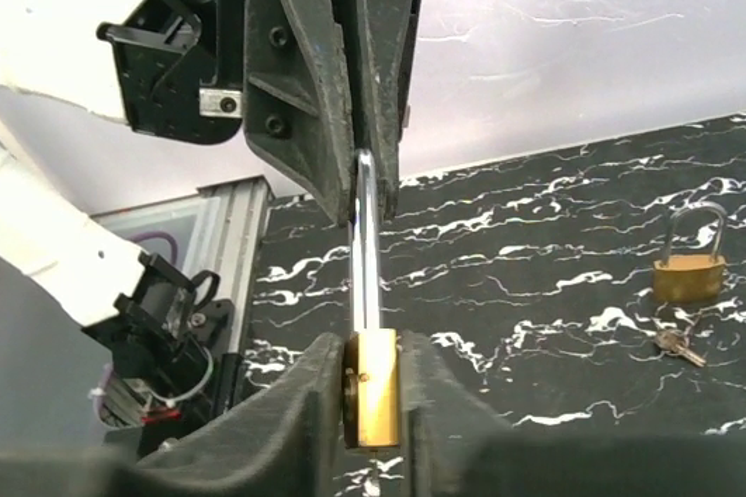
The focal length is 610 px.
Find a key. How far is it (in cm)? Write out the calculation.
Location: (670, 340)
Edge pixels: (661, 331), (696, 366)
Apparent size = √((696 − 661)² + (366 − 331)²) = 49 px
Physical size ≈ 3.9 cm
Depth = focal length × physical size ÷ apparent size = 610 × 3.9 ÷ 49 = 48.6 cm
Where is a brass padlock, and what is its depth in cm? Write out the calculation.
Location: (687, 274)
Edge pixels: (662, 252), (720, 252)
Apparent size = 720 − 662 = 58 px
Physical size ≈ 5.2 cm
Depth = focal length × physical size ÷ apparent size = 610 × 5.2 ÷ 58 = 54.7 cm
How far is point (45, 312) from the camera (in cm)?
73.2
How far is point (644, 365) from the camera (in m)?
0.513
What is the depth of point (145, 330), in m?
0.492
